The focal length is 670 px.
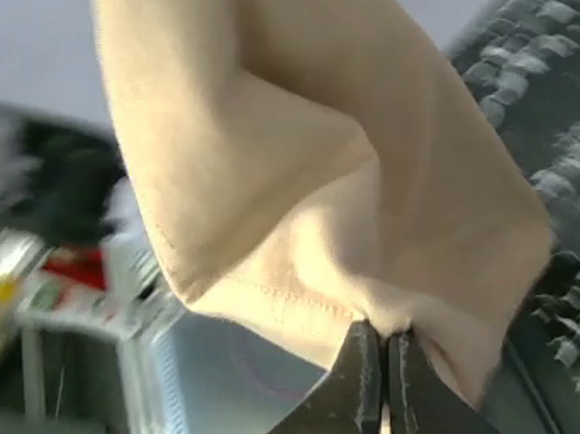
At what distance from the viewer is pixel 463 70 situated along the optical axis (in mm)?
755

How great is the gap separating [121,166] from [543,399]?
410 mm

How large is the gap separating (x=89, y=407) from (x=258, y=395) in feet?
6.792

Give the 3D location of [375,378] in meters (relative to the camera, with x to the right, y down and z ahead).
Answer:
(0.014, 0.026, 0.107)

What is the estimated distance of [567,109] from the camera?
0.634 metres

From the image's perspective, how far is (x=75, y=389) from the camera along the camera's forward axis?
282.2cm

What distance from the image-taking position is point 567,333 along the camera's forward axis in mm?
562

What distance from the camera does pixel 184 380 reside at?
3.185ft

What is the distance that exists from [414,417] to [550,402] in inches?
20.83

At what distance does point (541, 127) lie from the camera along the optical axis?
0.651m

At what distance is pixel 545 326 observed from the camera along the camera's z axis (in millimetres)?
580

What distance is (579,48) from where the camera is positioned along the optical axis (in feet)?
2.119

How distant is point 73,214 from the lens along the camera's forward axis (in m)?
0.537

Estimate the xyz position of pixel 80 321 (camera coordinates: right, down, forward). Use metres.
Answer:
(-0.332, 0.169, 1.121)

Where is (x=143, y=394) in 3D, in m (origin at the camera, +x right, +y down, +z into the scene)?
(-0.220, 0.270, 1.040)

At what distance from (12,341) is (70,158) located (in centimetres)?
270.0

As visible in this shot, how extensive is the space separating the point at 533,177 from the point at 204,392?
0.539 metres

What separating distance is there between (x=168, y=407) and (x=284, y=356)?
245 mm
